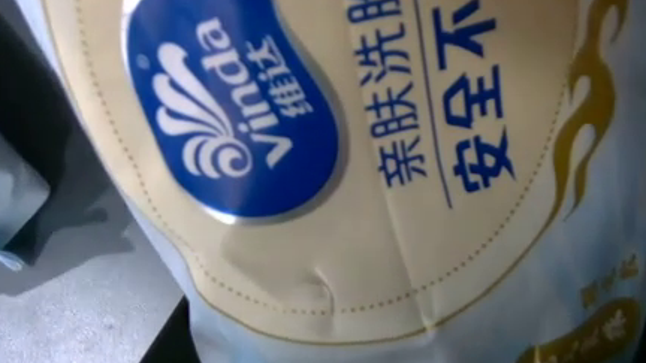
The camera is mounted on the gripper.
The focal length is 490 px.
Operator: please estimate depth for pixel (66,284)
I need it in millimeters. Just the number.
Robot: 207
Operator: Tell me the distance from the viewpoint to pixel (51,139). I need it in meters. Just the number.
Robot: 0.216
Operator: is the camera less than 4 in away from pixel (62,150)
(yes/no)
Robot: no
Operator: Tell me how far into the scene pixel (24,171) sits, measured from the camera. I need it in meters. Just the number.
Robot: 0.200
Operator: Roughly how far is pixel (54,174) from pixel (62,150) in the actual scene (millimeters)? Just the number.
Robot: 10
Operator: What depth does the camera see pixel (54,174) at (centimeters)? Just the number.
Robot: 21.4
